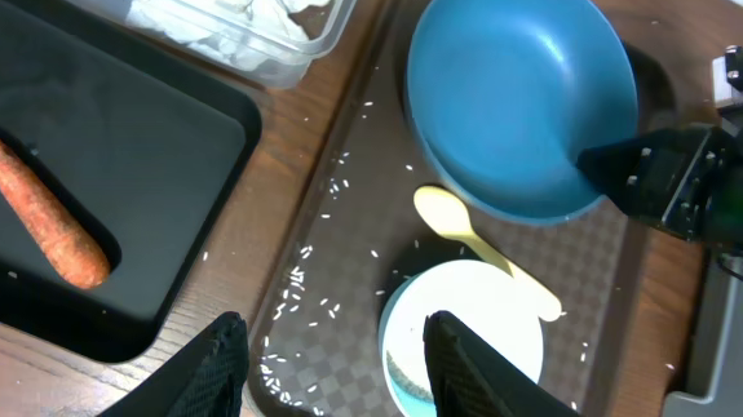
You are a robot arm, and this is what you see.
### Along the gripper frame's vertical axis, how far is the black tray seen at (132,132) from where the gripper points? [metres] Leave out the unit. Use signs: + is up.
-0.025

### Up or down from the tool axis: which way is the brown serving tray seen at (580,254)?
down

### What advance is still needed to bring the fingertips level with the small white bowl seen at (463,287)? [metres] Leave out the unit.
0.177

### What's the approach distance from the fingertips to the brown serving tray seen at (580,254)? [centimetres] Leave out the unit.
23.3

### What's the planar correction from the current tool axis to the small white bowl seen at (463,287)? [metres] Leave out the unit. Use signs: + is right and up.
+0.098, -0.133

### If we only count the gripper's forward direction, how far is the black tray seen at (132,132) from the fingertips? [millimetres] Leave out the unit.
212

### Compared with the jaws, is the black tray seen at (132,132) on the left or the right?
left

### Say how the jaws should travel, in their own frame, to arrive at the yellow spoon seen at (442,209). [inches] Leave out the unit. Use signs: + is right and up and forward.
+3.5, -3.6, +8.7

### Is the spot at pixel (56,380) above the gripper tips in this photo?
no

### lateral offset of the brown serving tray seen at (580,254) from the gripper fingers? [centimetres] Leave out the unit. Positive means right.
+21.9

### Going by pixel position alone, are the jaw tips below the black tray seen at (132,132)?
yes

